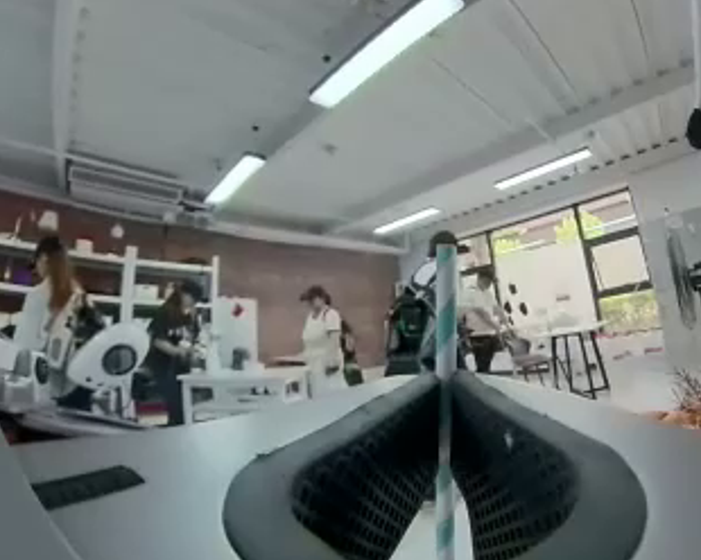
| measured depth of point column 537, row 161 | 3.69 m. |
| lens-to-point column 634, row 25 distance | 1.48 m. |
| point column 537, row 161–point column 195, row 159 distance | 4.09 m. |
| point column 401, row 25-point column 638, row 238 closer to camera | Point column 401, row 25. |
| far object point column 195, row 159 vs point column 286, row 59 | Point column 195, row 159. |
| d(point column 638, row 238, point column 286, row 59) | 4.66 m. |
